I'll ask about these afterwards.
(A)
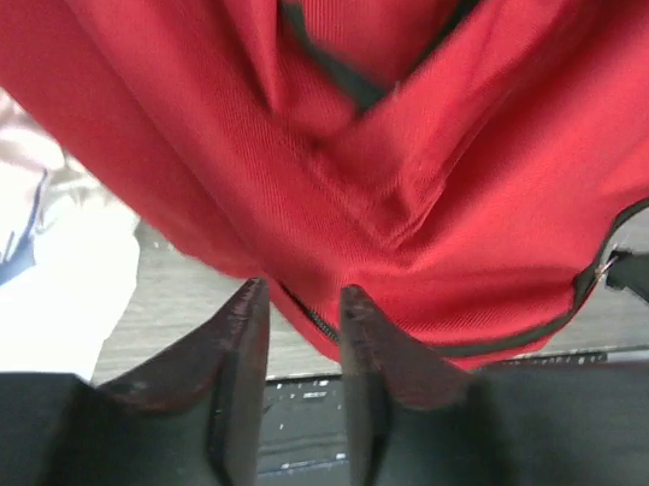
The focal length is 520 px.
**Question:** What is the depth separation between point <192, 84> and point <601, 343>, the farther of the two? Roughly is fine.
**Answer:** 33cm

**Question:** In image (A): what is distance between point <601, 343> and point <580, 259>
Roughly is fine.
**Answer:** 24cm

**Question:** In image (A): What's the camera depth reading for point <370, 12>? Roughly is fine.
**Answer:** 18cm

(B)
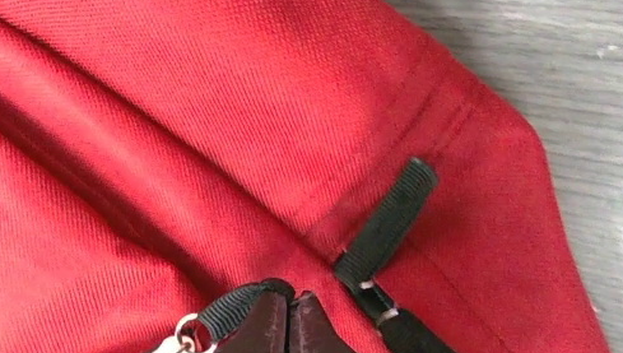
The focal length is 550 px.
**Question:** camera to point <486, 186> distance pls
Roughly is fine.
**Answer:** 15cm

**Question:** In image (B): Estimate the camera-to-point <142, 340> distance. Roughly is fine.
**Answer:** 15cm

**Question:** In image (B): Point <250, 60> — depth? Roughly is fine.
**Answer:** 14cm

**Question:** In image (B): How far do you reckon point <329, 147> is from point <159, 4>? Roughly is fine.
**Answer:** 6cm

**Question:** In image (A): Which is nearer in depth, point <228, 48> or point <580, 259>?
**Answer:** Point <228, 48>

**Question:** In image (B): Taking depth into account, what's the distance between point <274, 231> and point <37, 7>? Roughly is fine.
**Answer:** 9cm

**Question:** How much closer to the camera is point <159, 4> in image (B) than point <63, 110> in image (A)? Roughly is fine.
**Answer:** 3cm

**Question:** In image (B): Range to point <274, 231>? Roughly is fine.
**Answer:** 16cm

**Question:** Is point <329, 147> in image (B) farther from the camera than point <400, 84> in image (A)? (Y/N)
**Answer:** N

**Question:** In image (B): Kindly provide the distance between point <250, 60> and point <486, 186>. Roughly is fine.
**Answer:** 7cm

